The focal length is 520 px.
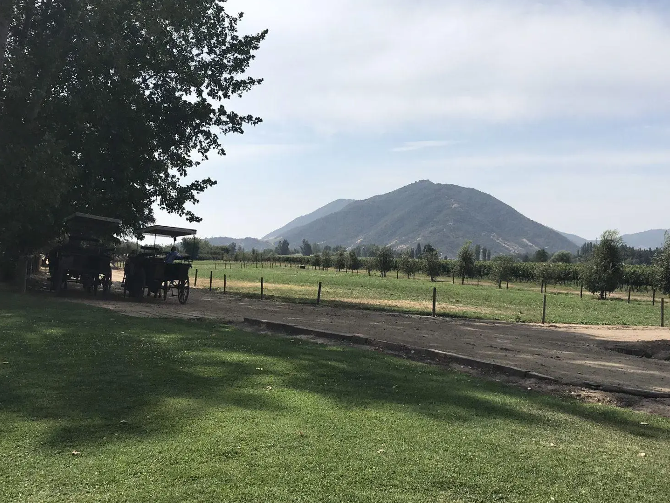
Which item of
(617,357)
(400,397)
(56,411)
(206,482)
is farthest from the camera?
(617,357)

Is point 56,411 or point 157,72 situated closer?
point 56,411

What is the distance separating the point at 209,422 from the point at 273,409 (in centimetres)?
81

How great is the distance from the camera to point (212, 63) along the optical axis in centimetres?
2478

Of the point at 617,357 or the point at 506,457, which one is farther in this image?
the point at 617,357

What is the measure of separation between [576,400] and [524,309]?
80.8 feet

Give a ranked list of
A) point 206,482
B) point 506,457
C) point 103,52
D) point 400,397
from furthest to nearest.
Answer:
point 103,52 > point 400,397 > point 506,457 > point 206,482

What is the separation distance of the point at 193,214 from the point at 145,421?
20246mm

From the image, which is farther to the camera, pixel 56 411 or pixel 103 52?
pixel 103 52

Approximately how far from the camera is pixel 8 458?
4.17m

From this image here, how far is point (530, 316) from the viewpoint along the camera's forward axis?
86.4 ft

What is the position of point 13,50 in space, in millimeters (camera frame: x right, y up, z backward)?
(-12540, 7853, -21258)

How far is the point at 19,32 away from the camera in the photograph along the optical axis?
864 inches

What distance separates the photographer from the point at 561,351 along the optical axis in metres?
13.2

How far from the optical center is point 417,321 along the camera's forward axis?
1908cm

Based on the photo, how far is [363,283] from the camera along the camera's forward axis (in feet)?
178

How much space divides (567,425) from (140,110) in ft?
68.3

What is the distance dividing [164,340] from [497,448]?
710 centimetres

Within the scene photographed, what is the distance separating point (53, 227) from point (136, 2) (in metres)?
9.55

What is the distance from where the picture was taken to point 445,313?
23590mm

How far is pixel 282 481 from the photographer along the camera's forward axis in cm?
390

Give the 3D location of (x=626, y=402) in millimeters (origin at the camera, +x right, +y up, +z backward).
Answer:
(4205, -2177, -7321)

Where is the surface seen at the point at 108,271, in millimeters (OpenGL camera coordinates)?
(-8682, -794, -20629)
